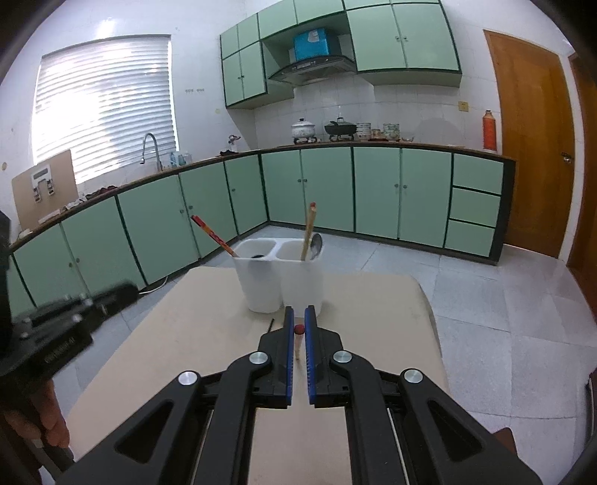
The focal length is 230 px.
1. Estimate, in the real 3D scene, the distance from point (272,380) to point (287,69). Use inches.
86.3 inches.
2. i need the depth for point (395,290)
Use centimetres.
42.7 centimetres.
